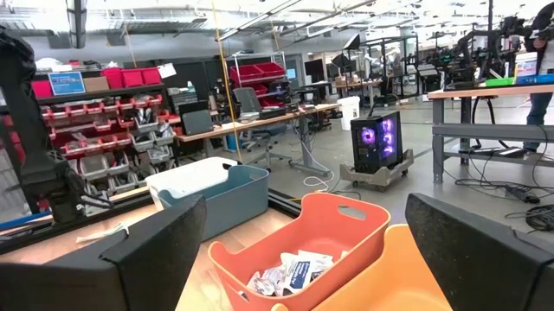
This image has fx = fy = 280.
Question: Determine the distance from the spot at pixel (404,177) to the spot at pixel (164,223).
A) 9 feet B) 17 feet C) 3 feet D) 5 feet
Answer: A

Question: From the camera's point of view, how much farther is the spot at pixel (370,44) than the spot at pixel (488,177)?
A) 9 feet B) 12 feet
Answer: A

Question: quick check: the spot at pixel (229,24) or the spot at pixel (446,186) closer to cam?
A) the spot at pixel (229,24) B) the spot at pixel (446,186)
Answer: B

